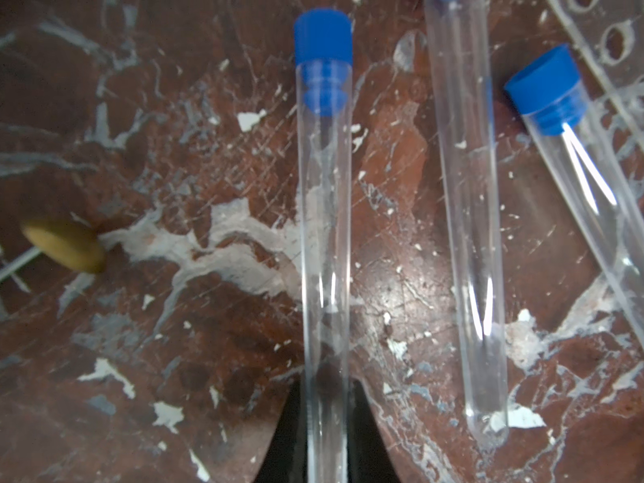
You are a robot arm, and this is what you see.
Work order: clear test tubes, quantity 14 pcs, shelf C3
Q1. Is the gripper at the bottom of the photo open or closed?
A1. The dark fingers look nearly closed, with a clear tube between them.

Q2. Camera-to-spot at pixel (x=263, y=271) range?
A2. Estimated at 9.0 centimetres.

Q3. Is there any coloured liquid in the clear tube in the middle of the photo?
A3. No, the clear tube has no coloured liquid in it.

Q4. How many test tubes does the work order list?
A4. The work order lists 14 pcs of clear test tubes.

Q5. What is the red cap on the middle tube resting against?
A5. The cap on the middle tube is blue, not red, and it is fitted on the end of the tube.

